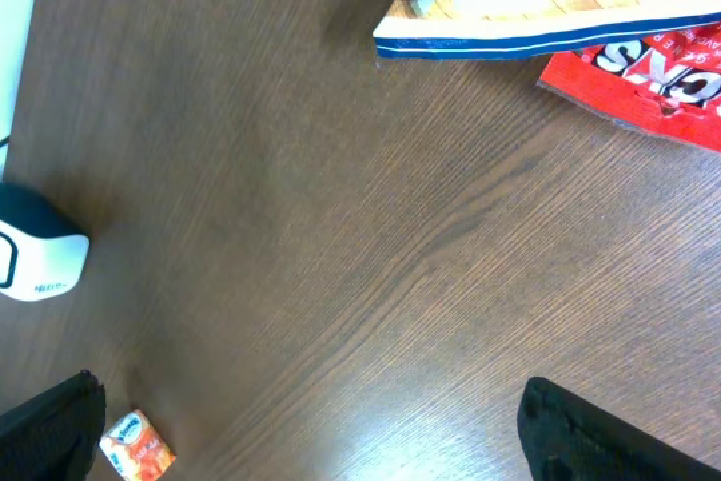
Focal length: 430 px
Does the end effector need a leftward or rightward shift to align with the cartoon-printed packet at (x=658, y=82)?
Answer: right
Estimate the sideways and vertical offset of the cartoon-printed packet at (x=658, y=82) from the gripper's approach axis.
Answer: right 15.9 centimeters, up 5.5 centimeters
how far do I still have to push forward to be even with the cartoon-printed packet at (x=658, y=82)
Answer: roughly 13.8 centimeters
